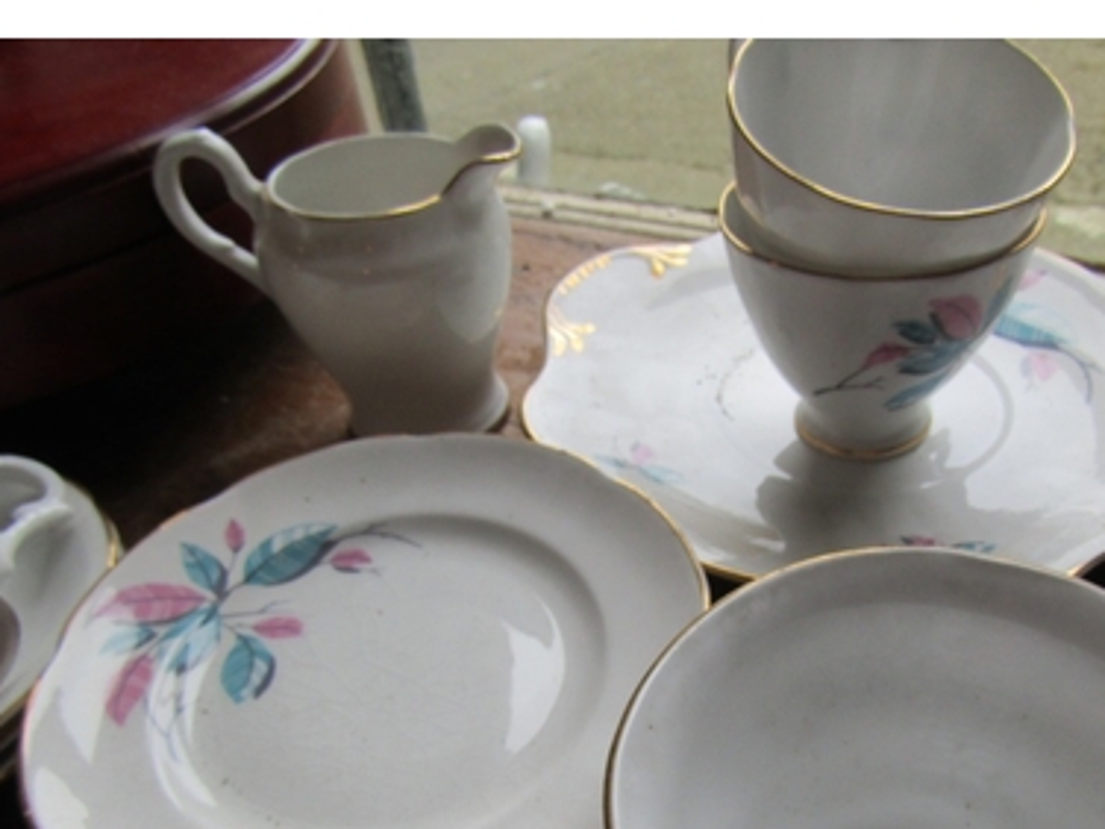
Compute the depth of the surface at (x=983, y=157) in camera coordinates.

It's roughly 40.1 centimetres from the lens.

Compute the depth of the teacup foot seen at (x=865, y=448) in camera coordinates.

It's roughly 40.0 centimetres from the lens.

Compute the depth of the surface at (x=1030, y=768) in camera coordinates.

It's roughly 31.9 centimetres from the lens.

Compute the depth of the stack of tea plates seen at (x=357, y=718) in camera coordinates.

It's roughly 34.2 centimetres from the lens.

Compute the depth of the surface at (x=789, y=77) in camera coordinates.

It's roughly 40.1 centimetres from the lens.

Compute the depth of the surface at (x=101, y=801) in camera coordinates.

It's roughly 31.7 centimetres from the lens.

